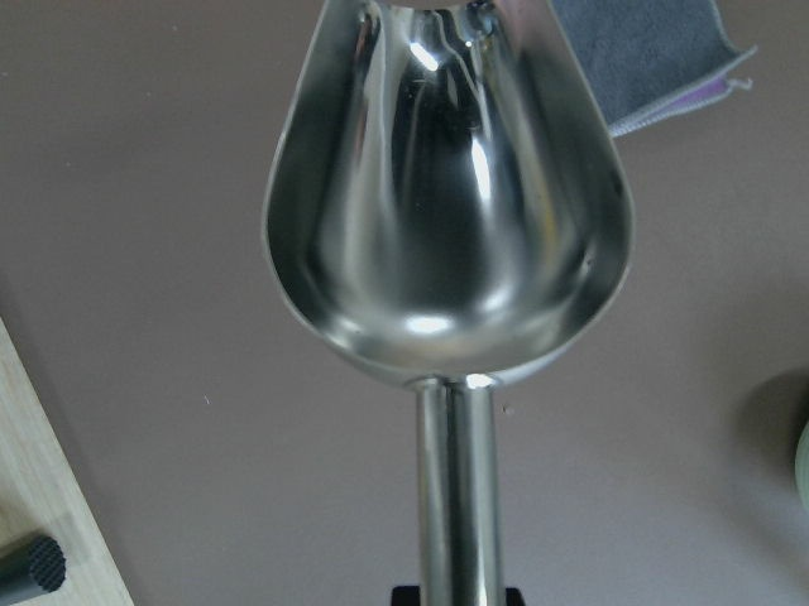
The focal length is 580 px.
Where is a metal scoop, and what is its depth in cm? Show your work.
Location: (448, 217)
Edges: (290, 303), (607, 303)
Apparent size = 607 - 290 = 317 px
Physical size ≈ 8.2 cm
Depth = focal length × physical size / apparent size = 580 × 8.2 / 317 = 15.0 cm
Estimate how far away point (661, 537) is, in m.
0.41
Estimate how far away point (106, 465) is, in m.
0.36
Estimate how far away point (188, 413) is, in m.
0.37
